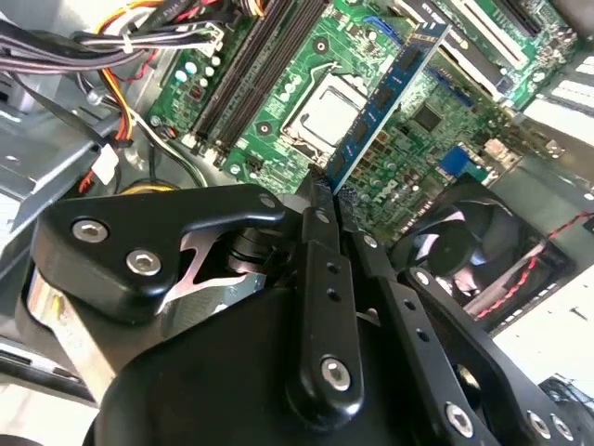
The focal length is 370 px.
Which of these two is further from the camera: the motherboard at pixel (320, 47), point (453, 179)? Point (453, 179).
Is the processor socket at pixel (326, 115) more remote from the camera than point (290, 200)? Yes.
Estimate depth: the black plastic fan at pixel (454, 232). Approx. 0.253 metres.
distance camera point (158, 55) Approx. 0.273 metres.
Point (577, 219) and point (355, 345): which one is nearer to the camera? Point (355, 345).
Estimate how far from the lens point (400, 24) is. Approx. 0.217 metres.
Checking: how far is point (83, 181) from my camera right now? Approx. 0.266 metres.
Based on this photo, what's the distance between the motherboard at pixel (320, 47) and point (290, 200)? Approx. 0.179 metres.
